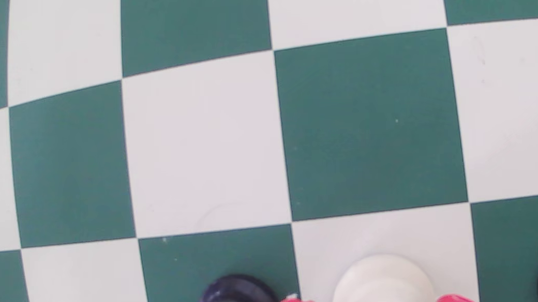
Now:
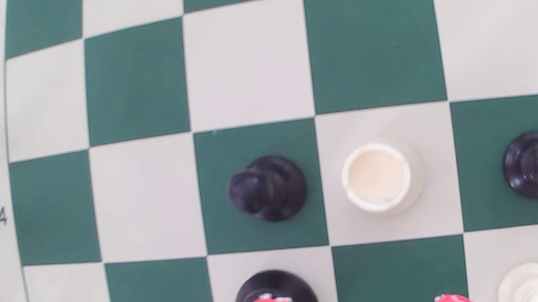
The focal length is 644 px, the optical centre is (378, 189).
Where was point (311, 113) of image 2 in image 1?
[287, 218]
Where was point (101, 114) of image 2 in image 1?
[31, 208]
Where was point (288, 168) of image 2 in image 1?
[257, 293]
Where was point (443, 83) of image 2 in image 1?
[463, 178]
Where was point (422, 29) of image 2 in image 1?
[435, 102]
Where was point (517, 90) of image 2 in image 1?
out of view
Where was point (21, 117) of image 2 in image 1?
out of view
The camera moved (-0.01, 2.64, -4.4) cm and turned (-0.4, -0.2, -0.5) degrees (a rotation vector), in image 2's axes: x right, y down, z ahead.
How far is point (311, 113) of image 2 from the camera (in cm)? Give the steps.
Match in image 1: (287, 218)
Lens distortion: small
Without the rotation = (287, 218) rotated by (0.4, 0.2, 0.5) degrees = (289, 213)
Disparity in y = 213 − 113 = 100 px
Pixels from centre = 213 − 189 = 24 px
Depth = (focal length × move down − pixels from centre × move ahead) / disparity = (644 × 2.64 − 24 × (-4.4)) / 100 = (1700.16 − (-105.6)) / 100 = 1805.76 / 100 = 18.1 cm
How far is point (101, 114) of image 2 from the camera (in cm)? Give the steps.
Match in image 1: (31, 208)
Lens distortion: too large to triangulate
Estimated depth ≈ 18.5 cm
